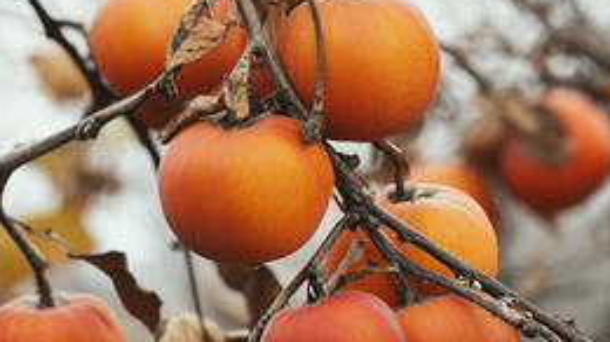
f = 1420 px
The point at 461,219 and the persimmon @ 245,188: distance?
0.109 m
The point at 381,92 from the point at 383,33, distance?
0.023 m
Let me know the depth of the persimmon @ 245,188.
0.516 m
